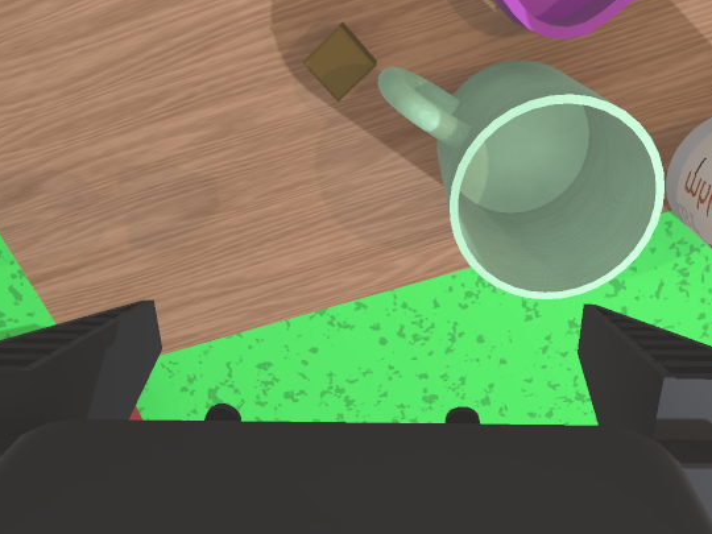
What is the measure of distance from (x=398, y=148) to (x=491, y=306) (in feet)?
0.34

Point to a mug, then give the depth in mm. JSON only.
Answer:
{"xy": [537, 176], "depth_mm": 315}

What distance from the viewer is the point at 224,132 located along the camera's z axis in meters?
0.32

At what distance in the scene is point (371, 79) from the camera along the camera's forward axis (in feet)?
1.00

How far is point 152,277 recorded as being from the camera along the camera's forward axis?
0.36 meters

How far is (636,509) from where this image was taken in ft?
0.22

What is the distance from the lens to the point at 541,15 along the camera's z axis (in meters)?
0.29

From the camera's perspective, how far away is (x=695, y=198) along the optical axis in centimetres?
28.2

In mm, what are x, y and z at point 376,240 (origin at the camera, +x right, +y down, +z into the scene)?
(11, -14, 340)

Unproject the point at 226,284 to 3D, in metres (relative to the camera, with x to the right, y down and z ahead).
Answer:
(-0.070, 0.010, 0.356)

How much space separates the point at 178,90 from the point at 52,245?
0.11 meters

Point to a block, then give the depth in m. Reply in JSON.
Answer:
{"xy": [340, 62], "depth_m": 0.282}

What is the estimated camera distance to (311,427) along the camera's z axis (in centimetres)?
8.4

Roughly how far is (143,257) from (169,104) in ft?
0.28

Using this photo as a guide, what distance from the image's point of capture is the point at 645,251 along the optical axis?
33.2 centimetres
